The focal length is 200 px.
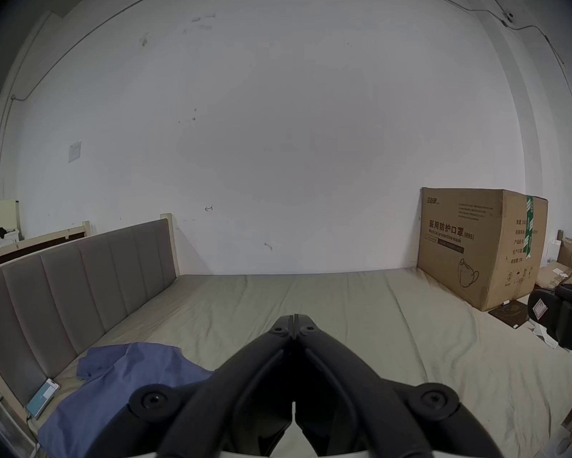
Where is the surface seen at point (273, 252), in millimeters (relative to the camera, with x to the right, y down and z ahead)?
(-68, 128, 1131)

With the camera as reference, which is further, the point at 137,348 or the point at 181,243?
the point at 181,243

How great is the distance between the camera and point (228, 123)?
1.031 m

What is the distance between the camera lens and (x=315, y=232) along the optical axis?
3.633 ft

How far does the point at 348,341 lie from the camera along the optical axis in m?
0.539

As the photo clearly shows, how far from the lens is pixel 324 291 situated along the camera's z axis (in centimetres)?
88.8

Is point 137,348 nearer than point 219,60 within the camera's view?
Yes

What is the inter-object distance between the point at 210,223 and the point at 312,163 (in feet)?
2.153

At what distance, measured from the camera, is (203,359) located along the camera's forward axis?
18.59 inches

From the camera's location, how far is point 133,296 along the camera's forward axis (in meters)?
0.704

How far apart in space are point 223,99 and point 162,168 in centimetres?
55.3

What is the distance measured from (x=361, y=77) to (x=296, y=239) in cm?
105.5

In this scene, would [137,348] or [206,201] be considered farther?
[206,201]

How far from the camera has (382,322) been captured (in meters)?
0.613

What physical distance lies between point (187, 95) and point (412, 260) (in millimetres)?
1740

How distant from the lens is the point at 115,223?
1.143 metres

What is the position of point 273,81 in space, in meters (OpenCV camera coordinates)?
(-0.076, -0.851, 0.982)

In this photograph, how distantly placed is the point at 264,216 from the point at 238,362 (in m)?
1.049

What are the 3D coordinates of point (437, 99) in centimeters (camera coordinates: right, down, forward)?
(99.3, -86.7, 92.9)

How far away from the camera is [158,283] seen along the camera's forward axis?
909mm

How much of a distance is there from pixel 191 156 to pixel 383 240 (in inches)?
48.08
